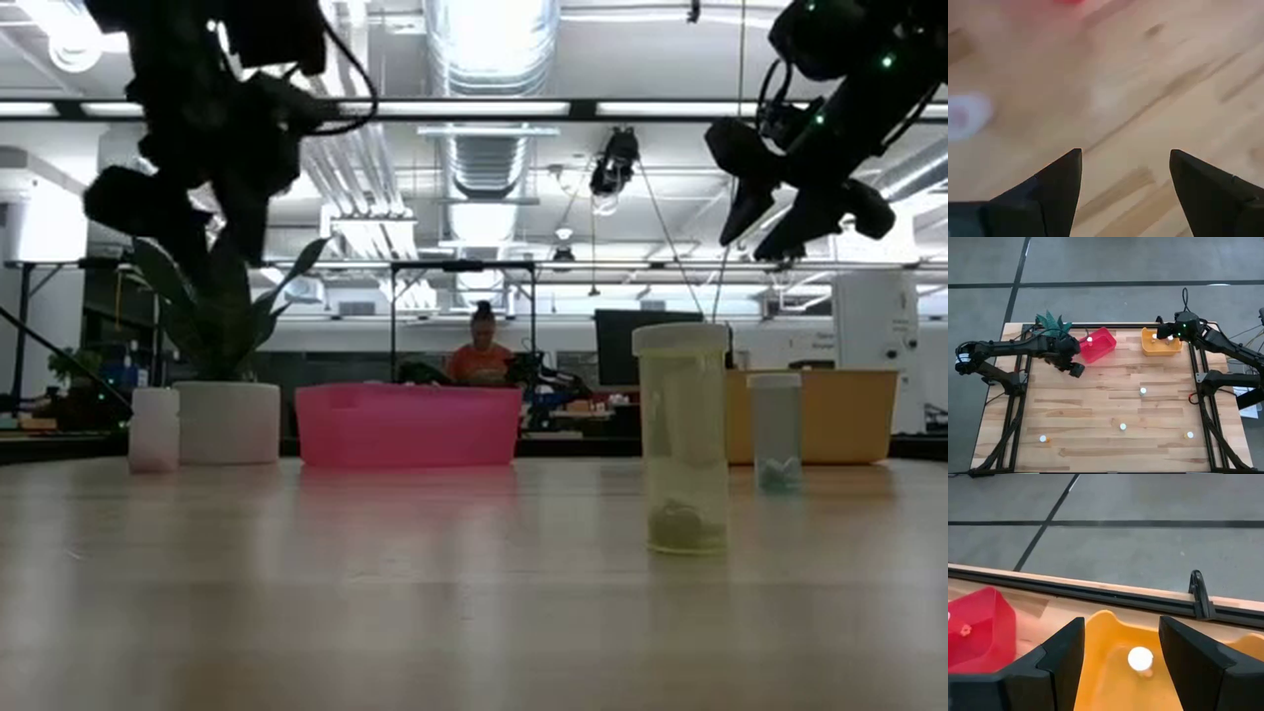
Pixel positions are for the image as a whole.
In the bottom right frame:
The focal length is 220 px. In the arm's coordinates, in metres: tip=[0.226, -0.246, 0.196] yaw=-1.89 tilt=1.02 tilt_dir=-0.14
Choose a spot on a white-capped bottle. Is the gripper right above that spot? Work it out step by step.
White-capped bottle: pixel (1140, 659)
Where the gripper would land: (1161, 699)
Offset right in the picture ≈ -0.013 m
Offset up in the picture ≈ 0.029 m
Picture right, in the arm's axes = (cos(yaw), sin(yaw)) = (cos(-1.89), sin(-1.89)) = (-0.314, -0.949)
Picture up, in the arm's axes = (-sin(yaw), cos(yaw)) = (0.949, -0.314)
Move = offset right × picture right + offset up × picture up = -0.013 × (-0.314, -0.949) + 0.029 × (0.949, -0.314) = (0.032, 0.003) m
Target = tip + move = (0.226, -0.246) + (0.032, 0.003) = (0.258, -0.243) m
Length of the move = √(0.032² + 0.003²) = 0.032 m
Lined up (within 0.02 m)? 0.032 ≥ 0.02, so no
